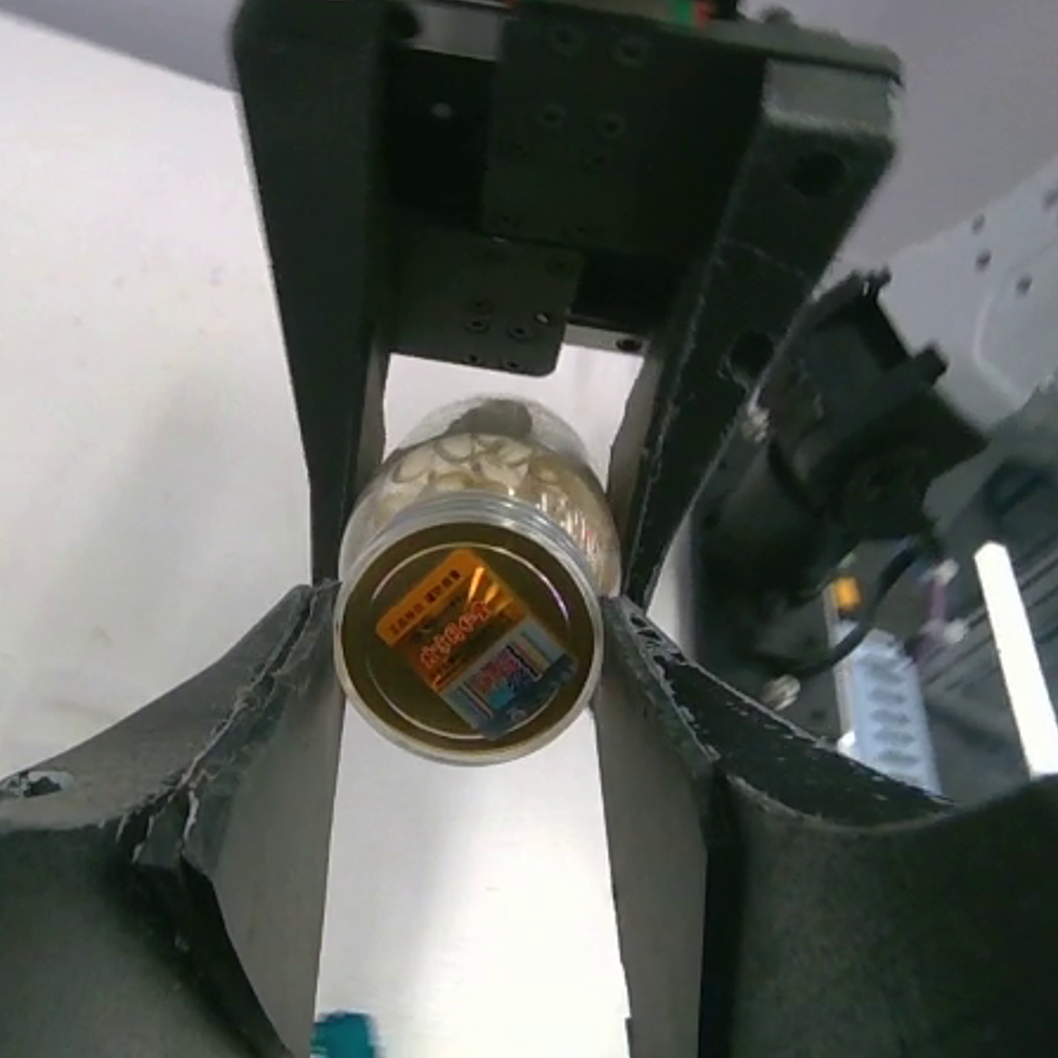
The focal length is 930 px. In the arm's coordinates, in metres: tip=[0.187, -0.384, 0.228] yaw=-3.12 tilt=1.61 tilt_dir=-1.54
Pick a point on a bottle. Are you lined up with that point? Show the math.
Bottle: pixel (479, 552)
Spot straight below the gripper: (472, 614)
Error right in the picture ~ -0.004 m
Error up in the picture ~ -0.004 m
Picture right, in the arm's axes = (cos(yaw), sin(yaw)) = (cos(-3.12), sin(-3.12)) = (-1.000, -0.022)
Picture up, in the arm's axes = (-sin(yaw), cos(yaw)) = (0.022, -1.000)
Move = error right * picture right + error up * picture up = -0.004 * (-1.000, -0.022) + (-0.004) * (0.022, -1.000) = (0.004, 0.004) m
New position = tip + move = (0.187, -0.384) + (0.004, 0.004) = (0.191, -0.380) m
Distance to move = sqrt(0.004**2 + 0.004**2) = 0.006 m
Lined up (within 0.02 m)? 0.006 < 0.02, so yes
